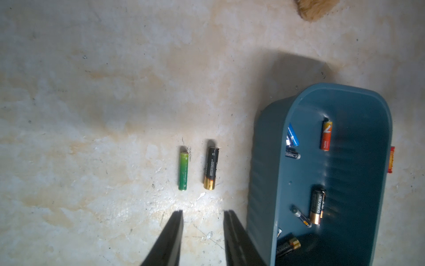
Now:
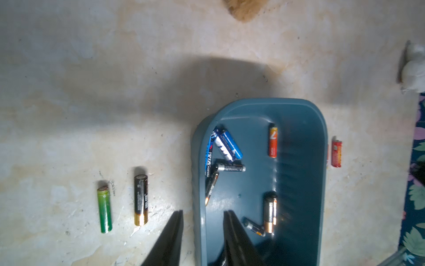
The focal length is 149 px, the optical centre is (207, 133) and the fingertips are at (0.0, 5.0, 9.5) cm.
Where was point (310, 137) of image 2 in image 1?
[371, 132]
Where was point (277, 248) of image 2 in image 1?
[322, 242]
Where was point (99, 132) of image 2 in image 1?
[186, 105]
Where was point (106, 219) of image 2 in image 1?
[185, 178]
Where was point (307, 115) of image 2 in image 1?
[370, 109]
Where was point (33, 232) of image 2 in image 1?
[131, 179]
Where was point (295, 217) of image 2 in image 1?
[346, 212]
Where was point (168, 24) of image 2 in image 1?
[247, 20]
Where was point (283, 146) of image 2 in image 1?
[336, 140]
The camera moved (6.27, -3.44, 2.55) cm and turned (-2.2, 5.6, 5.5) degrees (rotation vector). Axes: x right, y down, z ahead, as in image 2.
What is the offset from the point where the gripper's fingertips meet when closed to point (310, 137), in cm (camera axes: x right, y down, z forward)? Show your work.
Same point in image 1: (371, 132)
Lens distortion: small
With the camera's turn undone = (371, 132) rotated by (2.2, -5.6, -5.5) degrees = (341, 113)
Shift in x = 341 − 310 = 31 px
Pixels from centre = 341 − 207 = 134 px
Depth = (focal length × move right − pixels from centre × move ahead) / shift = (149 × 6.27 − 134 × 2.55) / 31 = (934.23 − 341.7) / 31 = 592.53 / 31 = 19.1 cm
Right of the camera = (x − centre x) × depth / focal length = (310 − 207) × 19.1 / 149 = 13.2 cm
Down from the camera = (y − centre y) × depth / focal length = (137 − 133) × 19.1 / 149 = 0.5 cm
Offset = (right, down, depth) − fingertips = (13.2, 0.5, 19.1) − (0.0, 5.0, 9.5) = (13.2, -4.5, 9.6) cm
Between the fingers? no
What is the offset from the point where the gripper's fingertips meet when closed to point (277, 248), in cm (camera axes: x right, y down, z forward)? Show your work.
Same point in image 1: (322, 242)
Lens distortion: small
With the camera's turn undone = (322, 242) rotated by (2.2, -5.6, -5.5) degrees = (306, 217)
Shift in y = 217 − 248 = -31 px
Pixels from centre = 217 − 133 = 84 px
Depth = (focal length × move down − pixels from centre × move ahead) / shift = (149 × (-3.44) − 84 × 2.55) / (-31) = (-512.56 − 214.2) / (-31) = -726.76 / (-31) = 23.4 cm
Right of the camera ≈ 11.1 cm
Down from the camera ≈ 16.9 cm
Offset = (right, down, depth) − fingertips = (11.1, 16.9, 23.4) − (0.0, 5.0, 9.5) = (11.1, 11.9, 13.9) cm
Between the fingers? no
